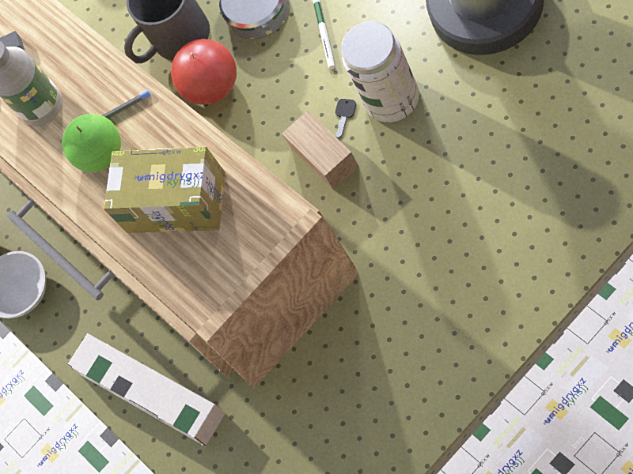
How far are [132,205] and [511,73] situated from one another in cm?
49.9

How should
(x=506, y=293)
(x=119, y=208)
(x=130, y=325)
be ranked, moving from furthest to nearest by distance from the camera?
(x=130, y=325) → (x=506, y=293) → (x=119, y=208)

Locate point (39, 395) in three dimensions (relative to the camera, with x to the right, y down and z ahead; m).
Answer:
(-0.506, 0.290, 2.729)

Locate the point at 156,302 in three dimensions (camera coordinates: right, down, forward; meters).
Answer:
(-0.172, 0.070, 1.603)

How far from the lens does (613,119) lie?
1.710 meters

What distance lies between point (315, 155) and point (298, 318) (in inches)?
7.95

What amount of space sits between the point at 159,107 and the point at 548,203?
45.3 cm

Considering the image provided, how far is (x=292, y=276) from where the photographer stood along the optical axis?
160.2 centimetres

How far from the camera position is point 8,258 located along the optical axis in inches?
71.77

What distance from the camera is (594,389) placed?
97.04 inches

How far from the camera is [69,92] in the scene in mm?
1716

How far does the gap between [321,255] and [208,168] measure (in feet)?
0.527

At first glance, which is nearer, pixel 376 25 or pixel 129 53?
pixel 376 25

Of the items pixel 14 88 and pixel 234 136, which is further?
pixel 234 136

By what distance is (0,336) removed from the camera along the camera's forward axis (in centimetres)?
279.8

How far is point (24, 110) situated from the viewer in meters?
1.674

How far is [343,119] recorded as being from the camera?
1.799 m
